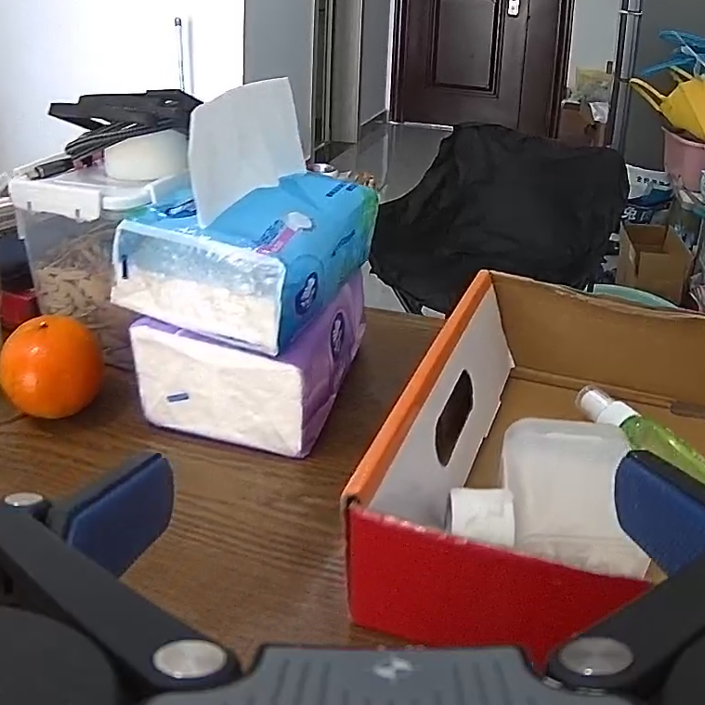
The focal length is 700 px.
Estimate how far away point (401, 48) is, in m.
4.486
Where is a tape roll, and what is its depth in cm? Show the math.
Position in the image: (479, 515)
Edges: (446, 516), (514, 518)
Size in the image = √((514 - 446)² + (518 - 516)²) = 68 px
Real size ≈ 2.7 cm
Depth = focal length × real size / size in the image = 700 × 2.7 / 68 = 27.8 cm
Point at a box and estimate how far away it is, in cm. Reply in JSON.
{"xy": [515, 352], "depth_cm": 43.9}
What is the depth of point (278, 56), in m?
2.887
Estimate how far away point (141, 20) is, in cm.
253.2
